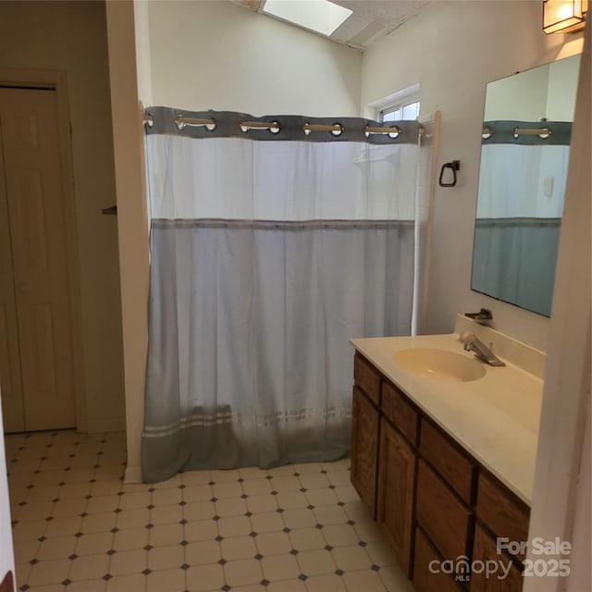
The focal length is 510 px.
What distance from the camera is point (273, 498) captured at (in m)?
2.60

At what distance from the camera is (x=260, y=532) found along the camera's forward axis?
234 centimetres

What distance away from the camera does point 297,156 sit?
105 inches

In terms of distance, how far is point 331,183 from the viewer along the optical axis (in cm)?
274

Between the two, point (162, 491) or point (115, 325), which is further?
point (115, 325)

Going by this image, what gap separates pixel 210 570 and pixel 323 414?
42.7 inches

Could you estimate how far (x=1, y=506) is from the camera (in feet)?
2.06

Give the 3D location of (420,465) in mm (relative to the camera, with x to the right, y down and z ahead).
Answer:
(430, 587, 1770)

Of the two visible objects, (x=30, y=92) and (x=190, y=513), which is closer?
(x=190, y=513)

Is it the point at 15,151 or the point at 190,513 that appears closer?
the point at 190,513

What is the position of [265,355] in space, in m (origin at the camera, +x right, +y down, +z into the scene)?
(-0.17, 0.33, 2.82)

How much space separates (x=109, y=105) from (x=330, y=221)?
1503 mm

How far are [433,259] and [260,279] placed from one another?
0.95m

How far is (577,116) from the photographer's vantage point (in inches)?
24.0

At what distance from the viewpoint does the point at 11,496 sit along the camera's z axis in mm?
2605

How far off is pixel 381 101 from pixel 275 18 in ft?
2.89

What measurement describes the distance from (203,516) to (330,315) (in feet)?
3.97

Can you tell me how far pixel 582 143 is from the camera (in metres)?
0.60

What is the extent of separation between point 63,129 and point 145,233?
1.01 meters

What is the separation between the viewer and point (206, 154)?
101 inches

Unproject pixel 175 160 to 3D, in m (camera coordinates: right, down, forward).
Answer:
(-0.60, -0.67, 2.54)
